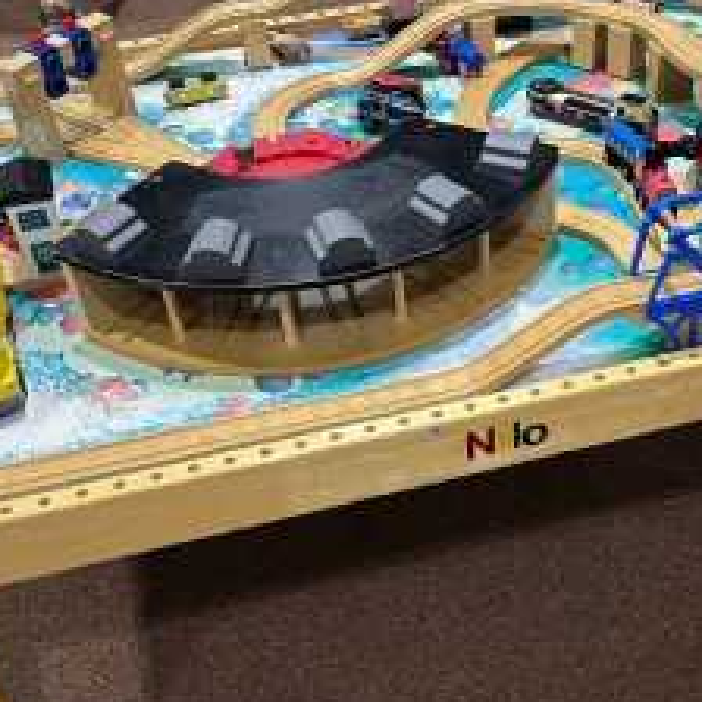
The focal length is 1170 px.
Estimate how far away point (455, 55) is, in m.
1.679
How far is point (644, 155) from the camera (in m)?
1.454
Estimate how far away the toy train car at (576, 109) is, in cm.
158.0
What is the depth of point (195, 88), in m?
1.669
